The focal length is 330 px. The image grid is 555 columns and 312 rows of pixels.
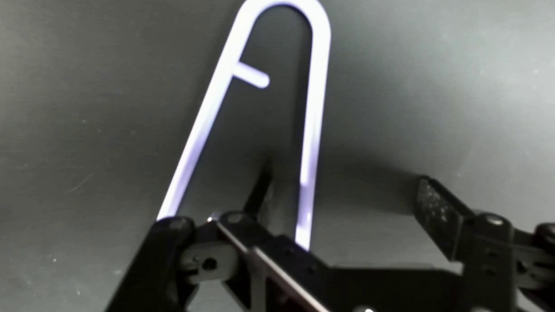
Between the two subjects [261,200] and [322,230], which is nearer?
[261,200]

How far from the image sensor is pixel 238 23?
0.444 ft

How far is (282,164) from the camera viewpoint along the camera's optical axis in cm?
15.7

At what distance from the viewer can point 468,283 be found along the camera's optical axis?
79 millimetres

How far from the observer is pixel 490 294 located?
75 mm

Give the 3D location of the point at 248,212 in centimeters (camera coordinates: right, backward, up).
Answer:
(-1.1, -12.4, -2.1)

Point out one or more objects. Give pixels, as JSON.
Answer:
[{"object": "purple hanger", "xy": [315, 104]}]

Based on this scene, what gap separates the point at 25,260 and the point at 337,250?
0.522ft

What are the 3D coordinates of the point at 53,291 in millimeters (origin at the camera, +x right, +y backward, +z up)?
(-118, -178, -72)

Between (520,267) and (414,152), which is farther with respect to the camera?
(414,152)

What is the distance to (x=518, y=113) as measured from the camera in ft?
0.50

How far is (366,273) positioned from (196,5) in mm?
118

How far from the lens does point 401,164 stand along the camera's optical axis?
15.9 centimetres

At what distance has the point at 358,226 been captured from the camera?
170 millimetres

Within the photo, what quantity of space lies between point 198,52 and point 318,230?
0.10 metres

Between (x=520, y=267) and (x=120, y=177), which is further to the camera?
(x=120, y=177)

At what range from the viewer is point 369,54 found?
0.14 meters

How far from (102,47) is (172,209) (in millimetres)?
78
